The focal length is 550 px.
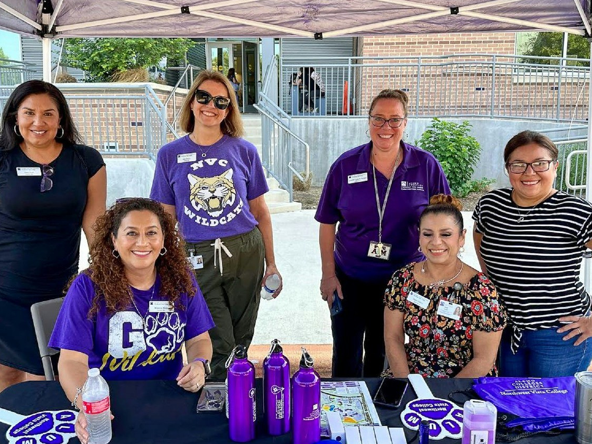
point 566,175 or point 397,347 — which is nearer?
point 397,347

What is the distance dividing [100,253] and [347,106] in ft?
34.7

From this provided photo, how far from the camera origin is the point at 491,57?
12.0m

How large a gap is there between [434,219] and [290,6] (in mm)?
2239

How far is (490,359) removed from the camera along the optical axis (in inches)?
92.1

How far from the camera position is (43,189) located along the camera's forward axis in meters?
2.64

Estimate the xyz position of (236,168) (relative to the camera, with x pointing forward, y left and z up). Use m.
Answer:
(3.07, 0.33, 0.30)

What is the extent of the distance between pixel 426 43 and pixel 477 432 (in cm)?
1195

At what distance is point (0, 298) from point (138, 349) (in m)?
1.04

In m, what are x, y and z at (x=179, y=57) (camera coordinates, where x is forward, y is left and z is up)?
(13.62, 2.89, 4.08)

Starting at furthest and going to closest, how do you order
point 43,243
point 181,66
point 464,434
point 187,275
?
point 181,66, point 43,243, point 187,275, point 464,434

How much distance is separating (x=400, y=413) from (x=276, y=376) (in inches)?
18.7

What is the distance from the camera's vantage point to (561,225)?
2.40 m

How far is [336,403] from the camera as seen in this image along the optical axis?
6.22 ft

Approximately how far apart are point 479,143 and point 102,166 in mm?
9444

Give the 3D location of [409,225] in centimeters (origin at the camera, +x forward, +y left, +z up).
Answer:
(295, -61, -2)

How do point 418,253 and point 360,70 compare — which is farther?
point 360,70

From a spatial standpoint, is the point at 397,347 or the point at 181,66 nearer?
the point at 397,347

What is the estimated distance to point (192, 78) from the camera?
16778mm

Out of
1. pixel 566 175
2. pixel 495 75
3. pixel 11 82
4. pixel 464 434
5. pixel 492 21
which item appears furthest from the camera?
pixel 11 82

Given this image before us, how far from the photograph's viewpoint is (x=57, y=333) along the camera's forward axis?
210 centimetres

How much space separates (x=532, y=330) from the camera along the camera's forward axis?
98.1 inches

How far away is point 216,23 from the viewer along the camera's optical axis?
4.18m
